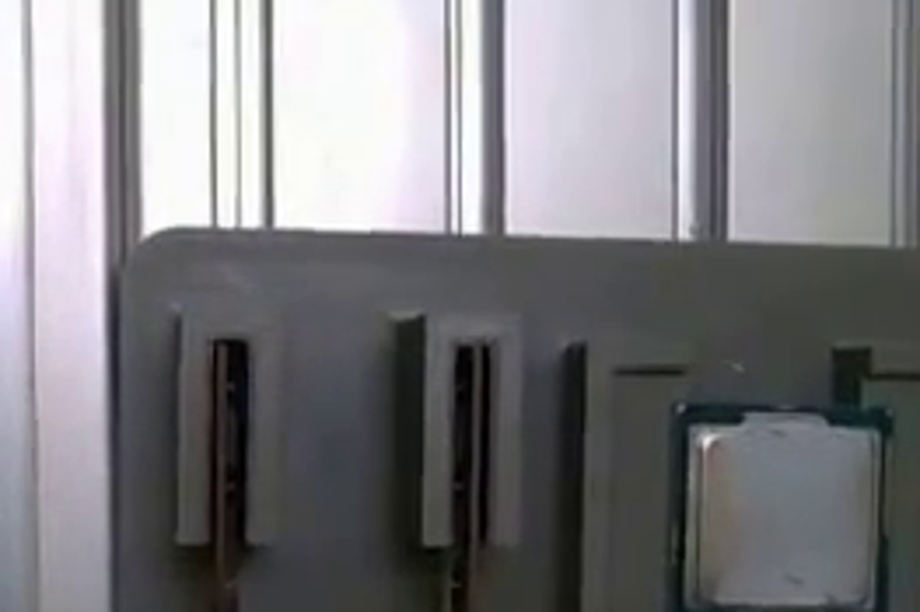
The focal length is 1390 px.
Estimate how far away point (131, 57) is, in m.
0.226
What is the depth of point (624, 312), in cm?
22.6
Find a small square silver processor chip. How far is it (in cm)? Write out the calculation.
Position in the image: (785, 484)
Edges: (685, 515), (880, 520)
Size in the image = sqrt((880 - 685)**2 + (520 - 515)**2) = 195 px
True size ~ 3.2 cm
Distance from the camera = focal length * true size / size in the image = 1390 * 3.2 / 195 = 22.8 cm
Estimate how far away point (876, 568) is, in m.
0.220
